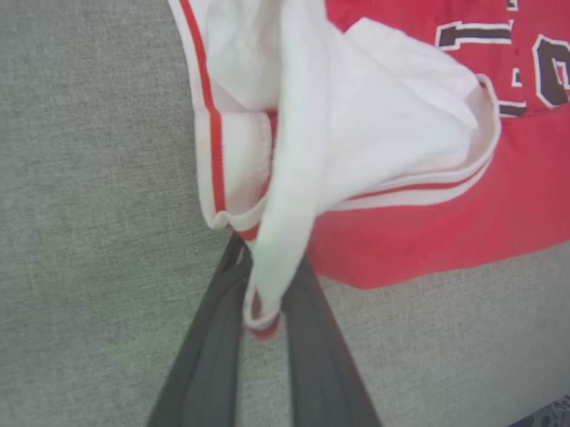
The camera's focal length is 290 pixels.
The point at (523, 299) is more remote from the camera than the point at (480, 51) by 0.033 m.
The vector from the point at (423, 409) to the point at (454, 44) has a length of 0.205 m.
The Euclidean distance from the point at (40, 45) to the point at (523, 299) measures 0.284 m.
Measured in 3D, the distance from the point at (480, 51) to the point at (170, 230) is 0.178 m.
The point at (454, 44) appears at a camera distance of 0.143 m.
